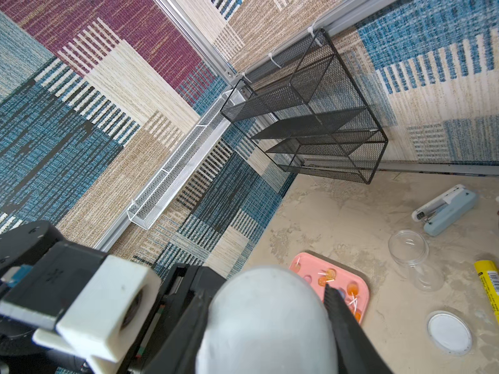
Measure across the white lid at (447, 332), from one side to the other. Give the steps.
True span ≈ 5.4 cm
Edges: (435, 344), (462, 320)
Span in pixels = sqrt((462 - 435)^2 + (344 - 320)^2) = 36 px
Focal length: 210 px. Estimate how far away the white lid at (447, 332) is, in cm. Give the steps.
Depth = focal length * true span / span in pixels = 210 * 5.4 / 36 = 31.5 cm
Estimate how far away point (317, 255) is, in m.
0.570
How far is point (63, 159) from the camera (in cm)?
51.0
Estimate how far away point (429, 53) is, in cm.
35.4
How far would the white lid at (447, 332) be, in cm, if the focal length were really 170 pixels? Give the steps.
Depth = focal length * true span / span in pixels = 170 * 5.4 / 36 = 25.5 cm
